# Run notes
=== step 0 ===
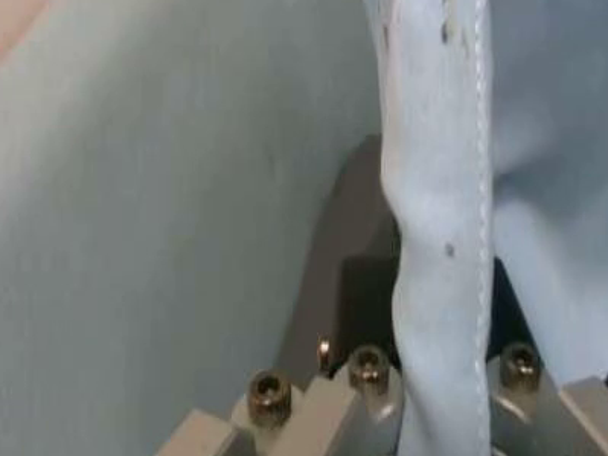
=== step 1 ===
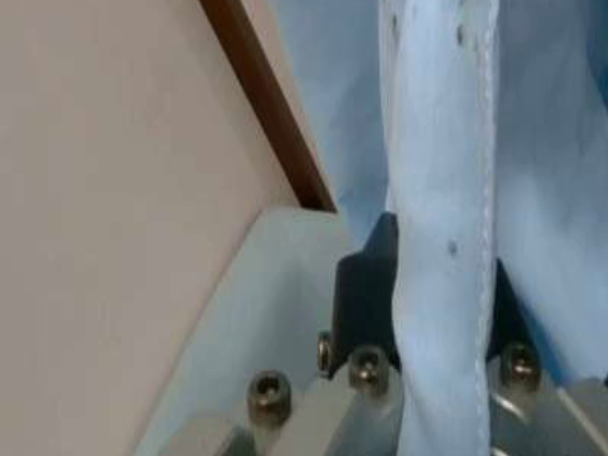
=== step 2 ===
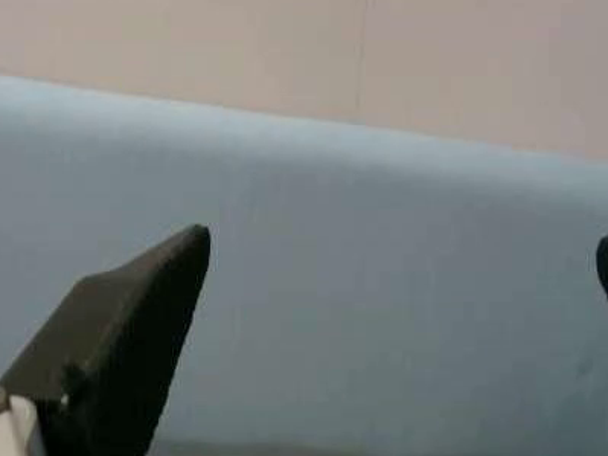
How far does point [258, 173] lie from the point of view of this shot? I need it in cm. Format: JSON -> {"value_cm": 74.7}
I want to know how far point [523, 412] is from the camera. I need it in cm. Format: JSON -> {"value_cm": 76.7}
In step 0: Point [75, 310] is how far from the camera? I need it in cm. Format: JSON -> {"value_cm": 44.7}
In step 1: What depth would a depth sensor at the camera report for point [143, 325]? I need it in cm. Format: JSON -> {"value_cm": 66.2}
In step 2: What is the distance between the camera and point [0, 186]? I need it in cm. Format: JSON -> {"value_cm": 76.1}
